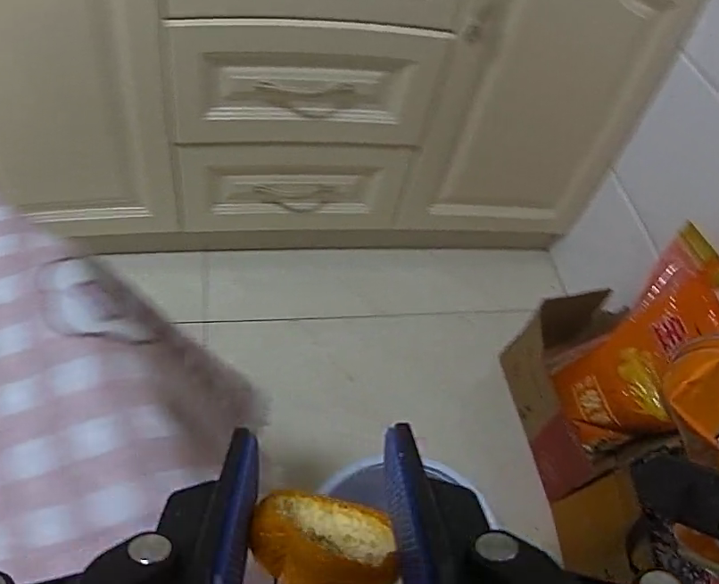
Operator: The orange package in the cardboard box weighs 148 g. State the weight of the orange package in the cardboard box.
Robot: The orange package weighs 148 g.
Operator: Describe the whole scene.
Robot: A gripper holds a piece of golden-brown, bread-like food above a round container on a pale tiled floor. Cream cabinets with drawers stand at the back, and a pink and white checked cloth is at the left. On the right, an open cardboard box holds bright orange packaging.
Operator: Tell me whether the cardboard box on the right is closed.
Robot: No, the cardboard box is open.
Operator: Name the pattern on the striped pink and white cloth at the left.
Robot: It's checked, not striped.
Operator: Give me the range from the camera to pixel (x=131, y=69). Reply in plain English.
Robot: From the lens, pixel (x=131, y=69) is about 68.0 cm away.
